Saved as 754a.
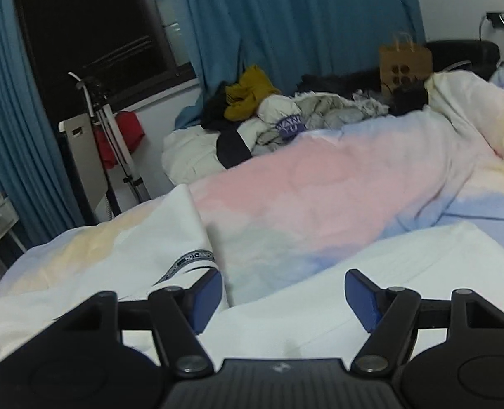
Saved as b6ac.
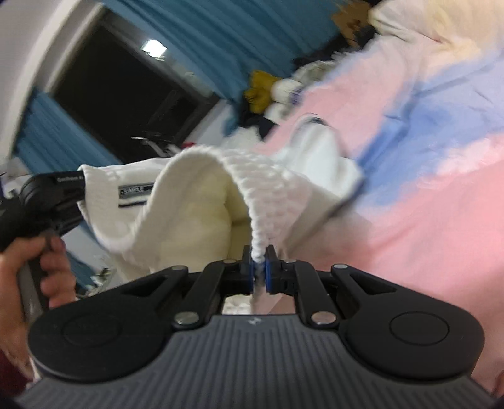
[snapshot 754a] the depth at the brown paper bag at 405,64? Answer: It's roughly 1.32m from the lens.
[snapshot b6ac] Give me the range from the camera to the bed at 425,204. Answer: Somewhere near 0.20m.
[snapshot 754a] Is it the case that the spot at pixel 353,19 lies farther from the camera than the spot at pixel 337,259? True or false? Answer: true
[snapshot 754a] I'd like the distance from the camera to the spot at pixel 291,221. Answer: Its depth is about 0.46m.
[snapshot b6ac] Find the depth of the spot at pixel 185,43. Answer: Roughly 1.37m from the viewpoint.
